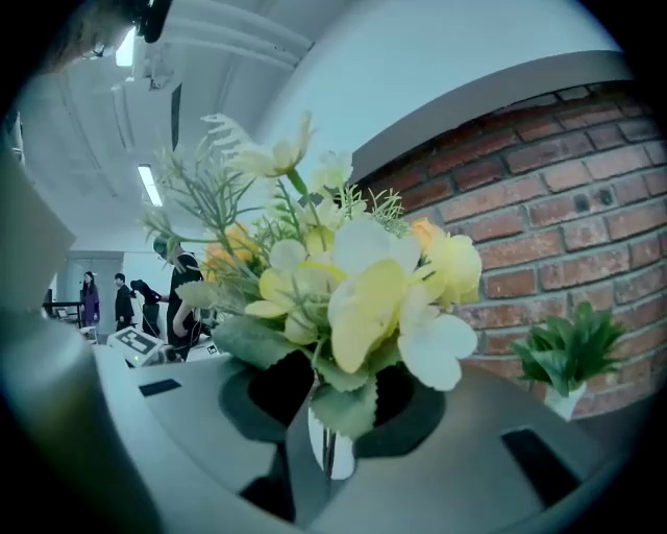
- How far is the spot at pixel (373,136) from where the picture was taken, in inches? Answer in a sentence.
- The spot at pixel (373,136) lies at roughly 10.9 in from the camera.
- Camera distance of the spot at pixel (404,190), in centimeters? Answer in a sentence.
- The distance between the lens and the spot at pixel (404,190) is 36.9 cm.
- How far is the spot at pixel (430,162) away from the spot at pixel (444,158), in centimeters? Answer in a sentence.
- In the real scene, the spot at pixel (430,162) and the spot at pixel (444,158) are separated by 3.5 cm, point to point.
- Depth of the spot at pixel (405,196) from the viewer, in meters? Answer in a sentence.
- Relative to the camera, the spot at pixel (405,196) sits at a depth of 0.369 m.
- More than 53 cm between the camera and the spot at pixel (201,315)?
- Yes.
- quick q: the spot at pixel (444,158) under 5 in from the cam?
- No.
